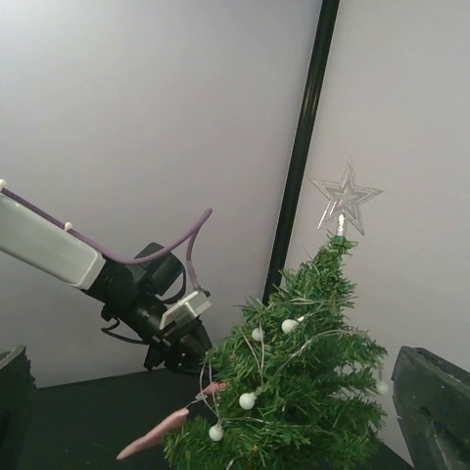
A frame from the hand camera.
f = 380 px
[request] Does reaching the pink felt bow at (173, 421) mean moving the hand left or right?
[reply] Left
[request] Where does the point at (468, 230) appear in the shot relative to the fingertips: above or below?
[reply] Above
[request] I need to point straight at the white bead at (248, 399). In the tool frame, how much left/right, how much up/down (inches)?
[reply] Right by 1.6 inches, then down by 9.4 inches
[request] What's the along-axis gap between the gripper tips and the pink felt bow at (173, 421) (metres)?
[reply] 0.219 metres
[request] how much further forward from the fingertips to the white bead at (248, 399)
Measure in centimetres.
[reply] 19.9 centimetres
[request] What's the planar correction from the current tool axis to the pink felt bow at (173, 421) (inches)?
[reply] Left by 1.5 inches, then down by 11.7 inches
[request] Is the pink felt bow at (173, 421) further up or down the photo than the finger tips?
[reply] Down
